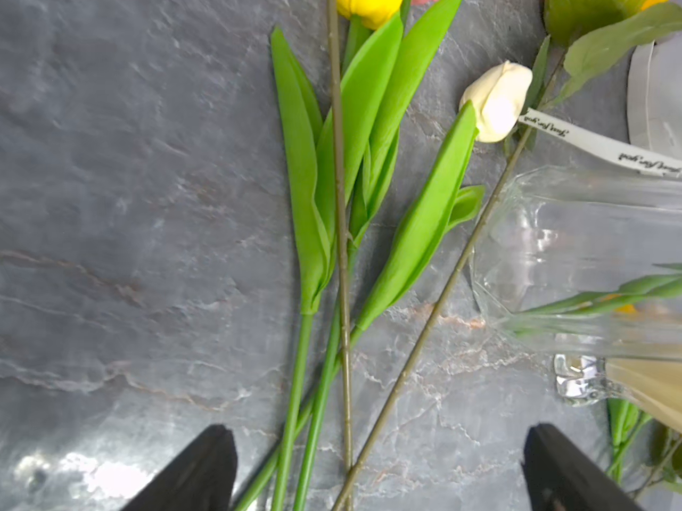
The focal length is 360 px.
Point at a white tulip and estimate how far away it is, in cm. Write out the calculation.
Pixel: (499, 90)
Opposite edges: (466, 88), (520, 112)
Apparent size = sqrt((520 - 466)^2 + (112 - 88)^2) = 59 px
Real size ≈ 3.3 cm
Depth = focal length * real size / apparent size = 360 * 3.3 / 59 = 20.1 cm
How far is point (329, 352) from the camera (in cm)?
16.9
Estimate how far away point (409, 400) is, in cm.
20.8
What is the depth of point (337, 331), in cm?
17.2
